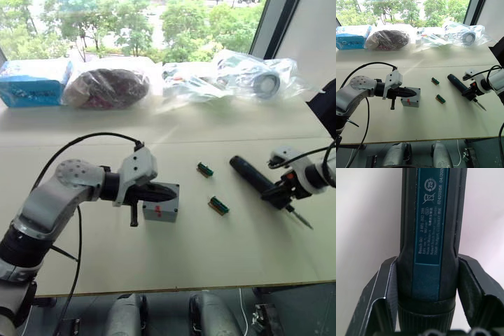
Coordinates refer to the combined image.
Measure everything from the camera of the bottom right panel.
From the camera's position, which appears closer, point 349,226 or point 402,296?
point 402,296

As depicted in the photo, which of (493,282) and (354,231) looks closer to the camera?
(493,282)

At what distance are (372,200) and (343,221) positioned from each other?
3.1cm

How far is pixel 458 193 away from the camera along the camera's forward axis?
6.6cm

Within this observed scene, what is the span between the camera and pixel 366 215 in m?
0.103

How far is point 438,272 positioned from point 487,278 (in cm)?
2.3

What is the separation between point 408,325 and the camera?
7.7cm

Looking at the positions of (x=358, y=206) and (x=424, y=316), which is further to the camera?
(x=358, y=206)

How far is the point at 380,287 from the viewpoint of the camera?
2.43 inches

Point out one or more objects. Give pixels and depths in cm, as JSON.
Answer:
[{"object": "electric screwdriver", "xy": [430, 234], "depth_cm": 6.7}]

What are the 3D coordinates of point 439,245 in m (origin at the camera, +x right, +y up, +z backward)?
(0.009, 0.003, -0.068)

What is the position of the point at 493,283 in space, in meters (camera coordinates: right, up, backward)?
(0.033, -0.015, -0.063)

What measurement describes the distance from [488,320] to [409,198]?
0.067 metres

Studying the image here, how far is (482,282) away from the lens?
6.3 centimetres

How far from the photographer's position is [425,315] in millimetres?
74

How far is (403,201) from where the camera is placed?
68mm

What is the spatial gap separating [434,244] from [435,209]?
0.055ft

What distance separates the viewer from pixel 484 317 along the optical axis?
6.3 centimetres
